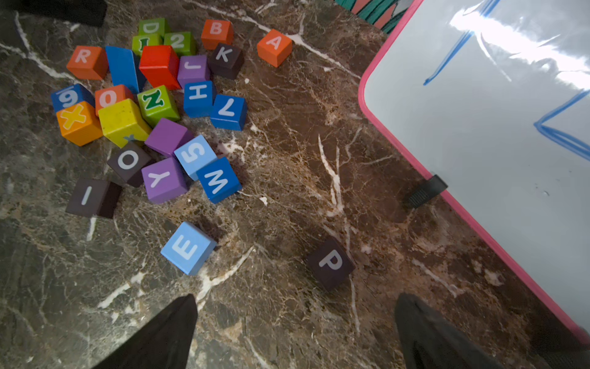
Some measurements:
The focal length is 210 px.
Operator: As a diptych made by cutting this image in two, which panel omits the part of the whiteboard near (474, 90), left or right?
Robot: Left
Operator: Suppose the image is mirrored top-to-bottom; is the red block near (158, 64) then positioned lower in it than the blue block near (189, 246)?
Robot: Yes
